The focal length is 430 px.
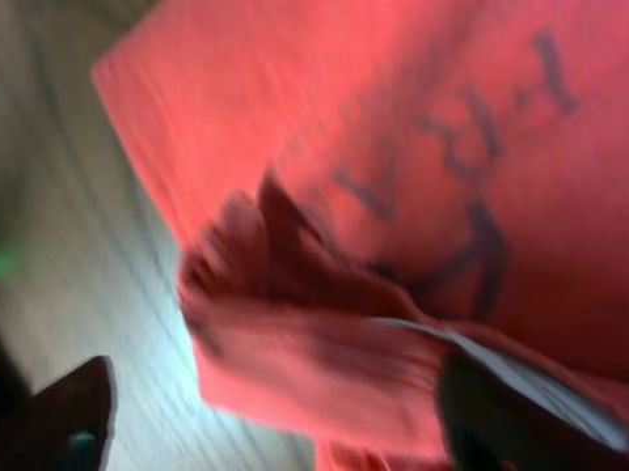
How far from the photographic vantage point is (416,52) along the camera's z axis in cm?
15.3

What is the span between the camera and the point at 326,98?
0.535 feet

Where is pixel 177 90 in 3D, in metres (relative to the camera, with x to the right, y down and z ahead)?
(-0.059, -0.063, 0.179)

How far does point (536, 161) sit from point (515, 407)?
10.4 centimetres

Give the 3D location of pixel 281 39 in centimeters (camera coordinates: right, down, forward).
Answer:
(-1.3, -7.7, 16.6)

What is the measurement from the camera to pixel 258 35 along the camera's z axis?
16.8 centimetres

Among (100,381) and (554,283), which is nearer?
(100,381)

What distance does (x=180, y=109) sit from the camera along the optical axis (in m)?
0.18

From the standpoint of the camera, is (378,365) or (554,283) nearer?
(378,365)

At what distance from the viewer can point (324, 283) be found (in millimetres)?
165

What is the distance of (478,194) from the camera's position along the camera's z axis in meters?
0.16

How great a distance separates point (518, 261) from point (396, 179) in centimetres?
5.1

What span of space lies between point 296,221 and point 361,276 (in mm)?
33

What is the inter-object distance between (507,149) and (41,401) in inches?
5.96

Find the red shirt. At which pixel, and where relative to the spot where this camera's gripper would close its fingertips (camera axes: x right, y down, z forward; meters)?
(408,170), offset (0.044, -0.058, 0.066)

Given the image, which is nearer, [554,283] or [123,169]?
[554,283]

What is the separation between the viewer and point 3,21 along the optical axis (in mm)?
198

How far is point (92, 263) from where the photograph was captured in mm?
204
